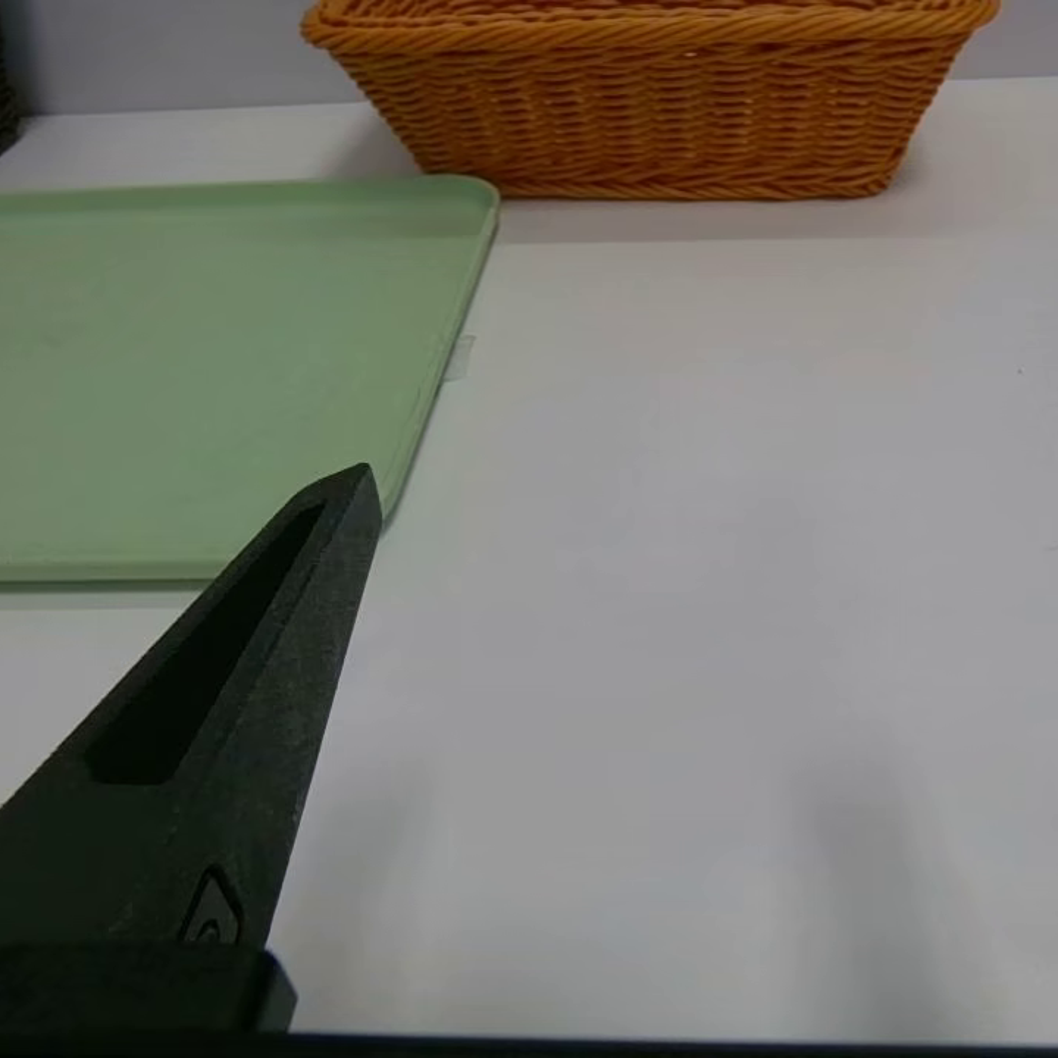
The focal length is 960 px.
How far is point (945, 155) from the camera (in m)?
0.477
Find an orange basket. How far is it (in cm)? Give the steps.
Position in the image: (650, 102)
Endpoints: (371, 100), (932, 100)
Apparent span = 932 - 371 = 561 px
Physical span ≈ 24.0 cm
Depth = focal length × physical span / apparent span = 960 × 24.0 / 561 = 41.1 cm
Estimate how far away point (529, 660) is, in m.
0.241
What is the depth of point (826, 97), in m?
0.395
